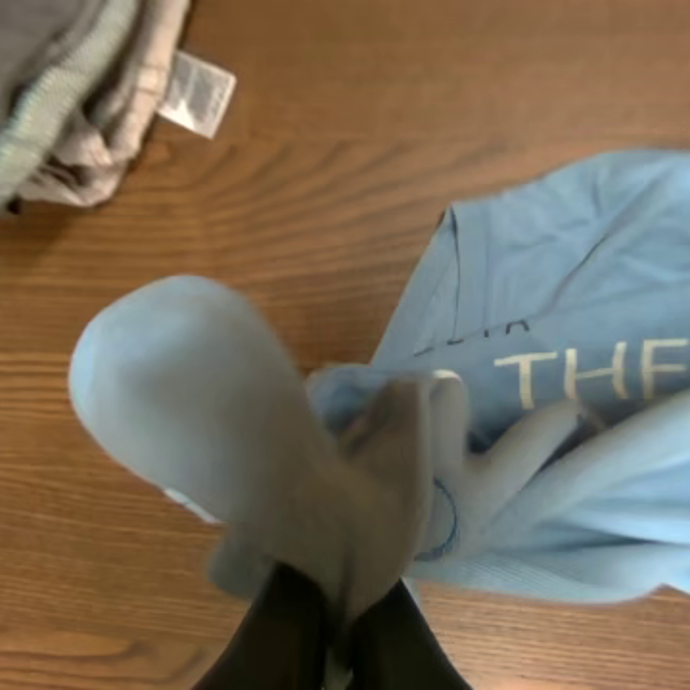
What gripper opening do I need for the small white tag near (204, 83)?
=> 3.4 centimetres
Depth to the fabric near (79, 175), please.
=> Around 34.0 centimetres.
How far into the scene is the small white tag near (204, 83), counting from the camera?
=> I'd say 34.5 centimetres.
